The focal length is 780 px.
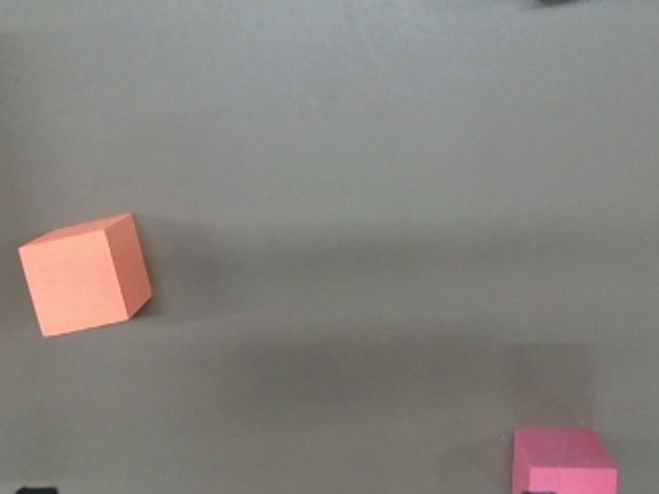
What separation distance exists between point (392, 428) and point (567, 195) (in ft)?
0.698

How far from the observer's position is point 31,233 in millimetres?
567

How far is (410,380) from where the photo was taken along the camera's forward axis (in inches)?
22.63

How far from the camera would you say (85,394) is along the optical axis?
1.938 feet

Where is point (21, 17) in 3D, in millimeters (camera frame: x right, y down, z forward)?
(-213, -159, 534)

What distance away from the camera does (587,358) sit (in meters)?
0.565

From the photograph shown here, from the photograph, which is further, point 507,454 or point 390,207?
point 507,454

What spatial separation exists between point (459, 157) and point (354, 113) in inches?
3.10

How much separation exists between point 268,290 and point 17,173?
0.650 ft

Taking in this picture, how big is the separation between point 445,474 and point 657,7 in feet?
1.202

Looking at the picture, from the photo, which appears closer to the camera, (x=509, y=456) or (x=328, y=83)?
(x=328, y=83)

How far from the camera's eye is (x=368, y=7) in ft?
1.707

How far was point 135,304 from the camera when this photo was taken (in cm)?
53.2

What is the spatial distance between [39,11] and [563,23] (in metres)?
0.359

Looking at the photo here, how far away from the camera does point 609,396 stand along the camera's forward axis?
57.0 centimetres

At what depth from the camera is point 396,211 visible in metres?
0.549

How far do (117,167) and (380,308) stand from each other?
0.213 metres

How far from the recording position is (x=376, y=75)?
530 mm

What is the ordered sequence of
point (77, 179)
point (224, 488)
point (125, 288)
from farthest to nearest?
1. point (224, 488)
2. point (77, 179)
3. point (125, 288)

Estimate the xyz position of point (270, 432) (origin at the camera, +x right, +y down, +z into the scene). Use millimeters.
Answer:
(-44, 139, 589)

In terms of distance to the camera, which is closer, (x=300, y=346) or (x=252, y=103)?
(x=252, y=103)

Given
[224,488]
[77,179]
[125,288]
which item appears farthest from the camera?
[224,488]

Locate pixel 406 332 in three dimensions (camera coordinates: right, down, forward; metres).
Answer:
(0.056, 0.061, 0.567)
